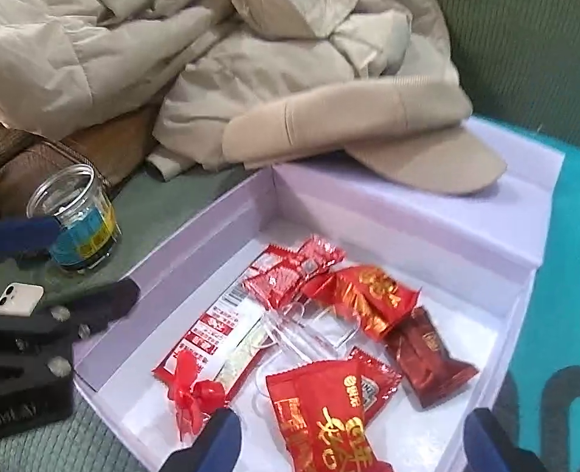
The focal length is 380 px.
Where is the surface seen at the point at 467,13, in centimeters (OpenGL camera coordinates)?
(24.8, 36.3, -46.4)

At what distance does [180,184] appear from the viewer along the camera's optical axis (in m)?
0.416

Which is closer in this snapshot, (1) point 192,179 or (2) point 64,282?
(2) point 64,282

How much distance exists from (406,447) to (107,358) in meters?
0.205

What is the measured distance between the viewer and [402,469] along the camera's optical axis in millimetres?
171

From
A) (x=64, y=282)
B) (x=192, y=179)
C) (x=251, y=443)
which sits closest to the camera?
(x=251, y=443)

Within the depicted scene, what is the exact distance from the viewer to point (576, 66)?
1.371 ft

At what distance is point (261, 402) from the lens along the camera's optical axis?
212 mm

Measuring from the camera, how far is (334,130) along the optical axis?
0.263 meters

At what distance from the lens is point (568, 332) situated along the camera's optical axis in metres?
0.226

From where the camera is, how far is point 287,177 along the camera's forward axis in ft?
1.027

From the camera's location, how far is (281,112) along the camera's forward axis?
271 mm

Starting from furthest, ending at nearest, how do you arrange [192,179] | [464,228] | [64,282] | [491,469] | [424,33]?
[424,33]
[192,179]
[64,282]
[464,228]
[491,469]

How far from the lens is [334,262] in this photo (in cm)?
27.4

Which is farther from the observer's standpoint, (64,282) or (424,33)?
(424,33)

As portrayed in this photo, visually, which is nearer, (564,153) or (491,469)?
(491,469)

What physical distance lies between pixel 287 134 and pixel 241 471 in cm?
22.6

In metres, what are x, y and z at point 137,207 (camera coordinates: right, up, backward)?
(-0.170, 0.038, -0.395)

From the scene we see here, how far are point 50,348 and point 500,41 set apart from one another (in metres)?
0.636

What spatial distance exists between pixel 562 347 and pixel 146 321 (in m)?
0.311

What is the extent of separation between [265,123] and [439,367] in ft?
0.703

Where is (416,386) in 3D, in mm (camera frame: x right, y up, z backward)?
(74, -88, -199)

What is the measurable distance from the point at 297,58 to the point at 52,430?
439 mm
